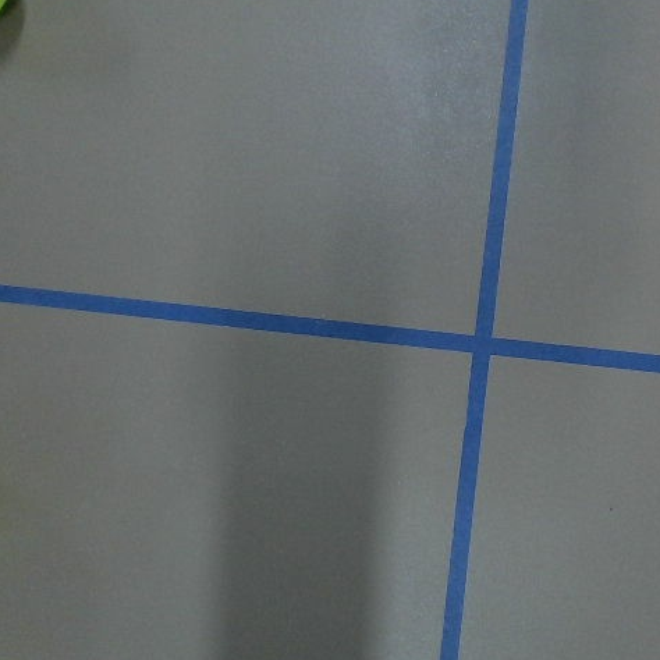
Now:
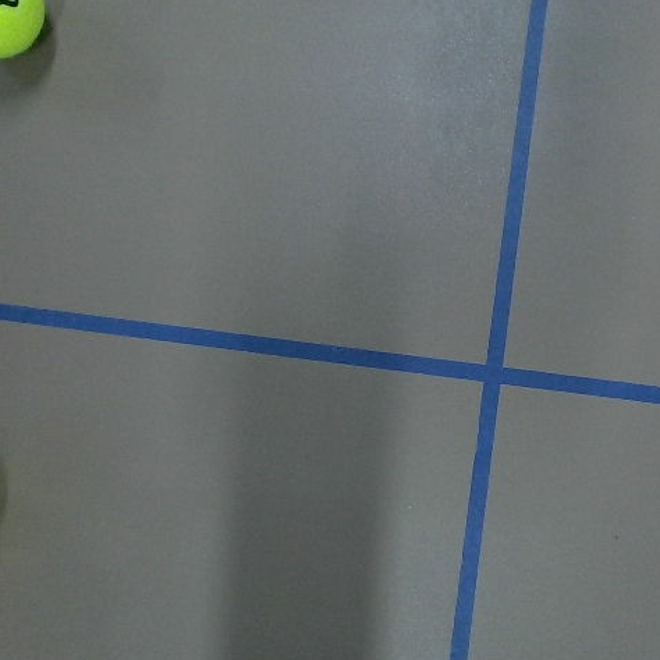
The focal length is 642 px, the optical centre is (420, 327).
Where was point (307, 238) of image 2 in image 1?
[288, 209]
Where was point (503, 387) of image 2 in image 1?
[493, 358]
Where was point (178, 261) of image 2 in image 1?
[157, 234]
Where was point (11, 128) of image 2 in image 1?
out of view
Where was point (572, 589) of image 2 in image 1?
[567, 563]
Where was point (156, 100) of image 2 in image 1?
[129, 69]
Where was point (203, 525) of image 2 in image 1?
[189, 504]
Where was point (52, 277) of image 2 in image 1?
[27, 254]
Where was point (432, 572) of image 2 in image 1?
[423, 548]
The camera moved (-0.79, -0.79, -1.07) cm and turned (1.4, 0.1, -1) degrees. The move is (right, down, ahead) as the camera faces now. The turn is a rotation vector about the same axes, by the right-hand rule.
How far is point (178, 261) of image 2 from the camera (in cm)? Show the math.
Match in image 1: (157, 234)
Lens distortion: small
With the camera's turn undone = (157, 234) rotated by (-1.4, -0.1, 1) degrees = (158, 245)
Disparity in x = 158 - 178 = -20 px
Pixels from centre = 158 - 420 = -262 px
Depth = (focal length · move right - pixels from centre · move ahead) / disparity = (642 · (-0.79) - (-262) · (-1.07)) / (-20) = (-507.18 - 280.34) / (-20) = -787.52 / (-20) = 39.4 cm
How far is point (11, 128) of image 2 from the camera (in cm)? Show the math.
Match in image 1: out of view, so can't triangulate
Depth by eye ≈ 39.8 cm
